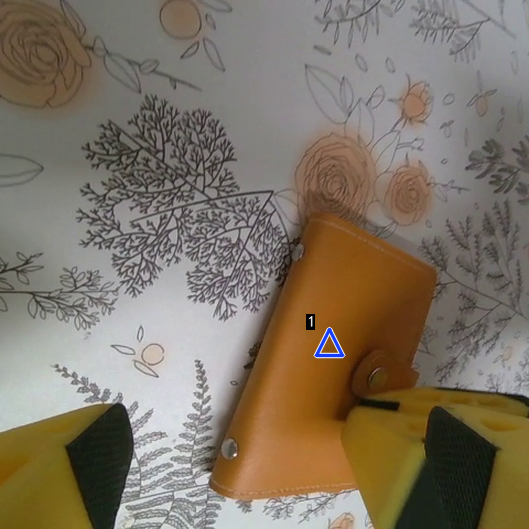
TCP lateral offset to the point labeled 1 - 1.5 centimeters to the right
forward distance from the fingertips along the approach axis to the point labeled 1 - 6.2 centimeters
